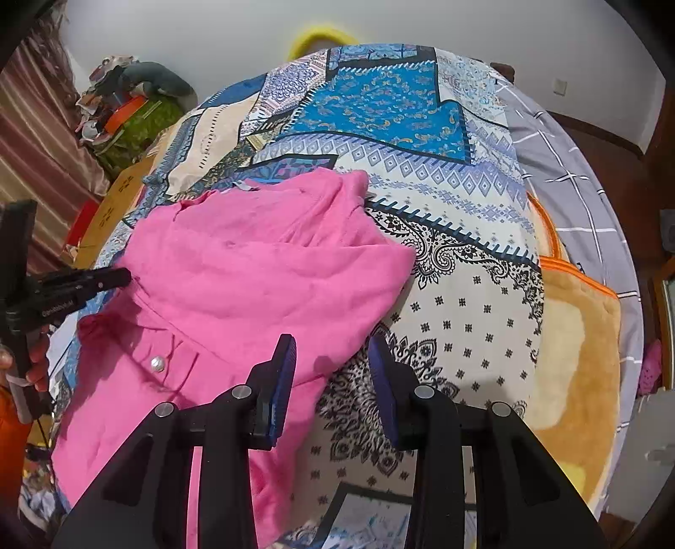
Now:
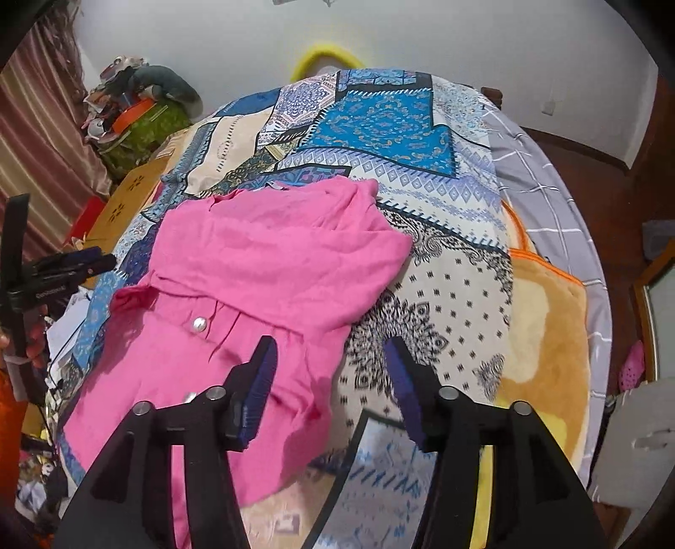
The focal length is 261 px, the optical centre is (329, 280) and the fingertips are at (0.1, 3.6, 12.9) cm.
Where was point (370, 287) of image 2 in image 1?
[354, 326]
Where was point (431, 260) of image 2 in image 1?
[440, 280]
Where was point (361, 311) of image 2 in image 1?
[343, 357]
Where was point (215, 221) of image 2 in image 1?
[175, 235]
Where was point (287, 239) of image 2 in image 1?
[246, 261]
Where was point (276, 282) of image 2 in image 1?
[237, 315]
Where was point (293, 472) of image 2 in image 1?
out of view
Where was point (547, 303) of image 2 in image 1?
[583, 329]
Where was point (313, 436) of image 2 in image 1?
[274, 516]
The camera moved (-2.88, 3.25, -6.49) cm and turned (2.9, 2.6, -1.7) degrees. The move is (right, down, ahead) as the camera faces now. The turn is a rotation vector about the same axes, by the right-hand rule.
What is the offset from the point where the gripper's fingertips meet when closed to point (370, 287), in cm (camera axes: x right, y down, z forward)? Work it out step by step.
Same point in image 1: (354, 326)
Lens distortion: small
Corrected for the turn = (354, 326) rotated by (-2.9, -2.6, 1.7) degrees = (341, 340)
Disparity in y = 340 - 287 = 53 px
Pixels from centre = 340 - 280 = 60 px
Depth = (focal length * move down - pixels from centre * move ahead) / disparity = (261 * 3.25 - 60 * (-6.49)) / 53 = (848.25 - (-389.4)) / 53 = 1237.65 / 53 = 23.4 cm
Right of the camera = (x - centre x) * depth / focal length = (370 - 329) * 23.4 / 261 = 3.7 cm
Down from the camera = (y - centre y) * depth / focal length = (287 - 280) * 23.4 / 261 = 0.6 cm
From the fingertips = (right, down, depth) - fingertips = (3.7, 0.6, 23.4) - (0.1, 3.6, 12.9) = (3.6, -3.0, 10.5) cm
Between the fingers? no
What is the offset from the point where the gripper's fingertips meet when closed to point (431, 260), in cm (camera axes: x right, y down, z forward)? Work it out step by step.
Same point in image 1: (440, 280)
Lens distortion: small
Corrected for the turn = (440, 280) rotated by (-2.9, -2.6, 1.7) degrees = (426, 296)
Disparity in y = 296 - 260 = 36 px
Pixels from centre = 296 - 280 = 16 px
Depth = (focal length * move down - pixels from centre * move ahead) / disparity = (261 * 3.25 - 16 * (-6.49)) / 36 = (848.25 - (-103.84)) / 36 = 952.09 / 36 = 26.4 cm
Right of the camera ≈ 10.9 cm
Down from the camera ≈ -2.1 cm
From the fingertips = (right, down, depth) - fingertips = (10.9, -2.1, 26.4) - (0.1, 3.6, 12.9) = (10.8, -5.7, 13.5) cm
Between the fingers? no
